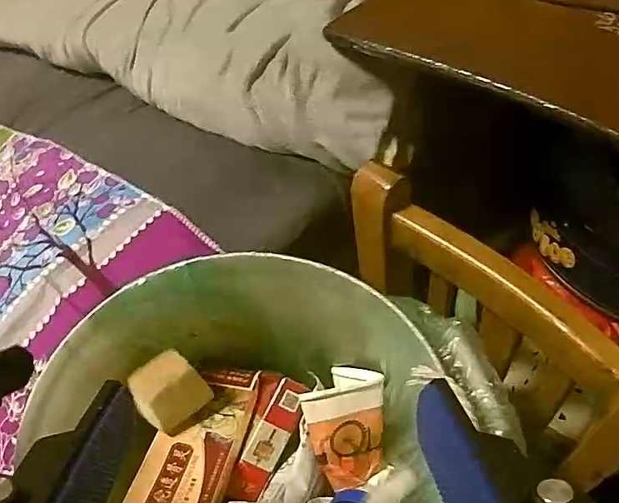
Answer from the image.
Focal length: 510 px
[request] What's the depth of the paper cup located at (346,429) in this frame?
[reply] 30.7 cm
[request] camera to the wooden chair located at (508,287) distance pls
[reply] 28.7 cm
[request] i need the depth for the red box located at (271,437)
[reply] 31.9 cm
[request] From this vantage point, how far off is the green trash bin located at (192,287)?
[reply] 32.3 cm
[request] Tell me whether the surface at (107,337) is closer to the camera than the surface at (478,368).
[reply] no
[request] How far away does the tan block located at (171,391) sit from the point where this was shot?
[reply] 31.2 cm
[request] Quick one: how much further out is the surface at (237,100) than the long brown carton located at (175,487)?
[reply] 16.7 cm
